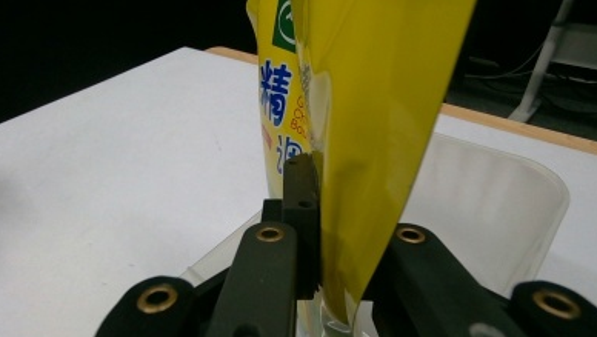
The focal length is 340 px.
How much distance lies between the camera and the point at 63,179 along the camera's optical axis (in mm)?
358

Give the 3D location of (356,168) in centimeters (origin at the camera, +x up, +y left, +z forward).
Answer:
(0.0, -1.1, 6.2)

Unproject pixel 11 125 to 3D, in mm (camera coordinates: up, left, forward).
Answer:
(62, 411, 466)

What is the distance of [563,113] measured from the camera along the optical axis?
1.524m

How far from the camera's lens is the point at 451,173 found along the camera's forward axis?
201mm

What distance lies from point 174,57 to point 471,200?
56.4 centimetres

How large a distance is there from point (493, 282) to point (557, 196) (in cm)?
7.8

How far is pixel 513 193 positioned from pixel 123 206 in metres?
0.313

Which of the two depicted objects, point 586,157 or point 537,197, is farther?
point 586,157

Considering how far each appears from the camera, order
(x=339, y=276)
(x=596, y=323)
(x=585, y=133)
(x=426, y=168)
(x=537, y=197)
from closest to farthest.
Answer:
(x=596, y=323) → (x=339, y=276) → (x=537, y=197) → (x=426, y=168) → (x=585, y=133)

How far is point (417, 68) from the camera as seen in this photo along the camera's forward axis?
47 millimetres

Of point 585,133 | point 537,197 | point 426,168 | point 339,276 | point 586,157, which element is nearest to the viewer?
point 339,276

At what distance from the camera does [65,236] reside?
0.293 m

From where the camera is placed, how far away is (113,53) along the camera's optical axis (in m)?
0.947

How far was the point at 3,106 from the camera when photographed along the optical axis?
76.2 centimetres

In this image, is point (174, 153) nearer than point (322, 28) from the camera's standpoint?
No

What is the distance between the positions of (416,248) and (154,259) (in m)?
0.245

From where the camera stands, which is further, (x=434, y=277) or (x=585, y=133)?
(x=585, y=133)

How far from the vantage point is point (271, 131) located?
0.153 m

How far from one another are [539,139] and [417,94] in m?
0.389

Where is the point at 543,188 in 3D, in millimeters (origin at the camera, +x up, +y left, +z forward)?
(-10, -121, 167)

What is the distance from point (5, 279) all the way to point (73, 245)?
52mm

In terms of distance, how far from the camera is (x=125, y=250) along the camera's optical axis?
0.274 meters
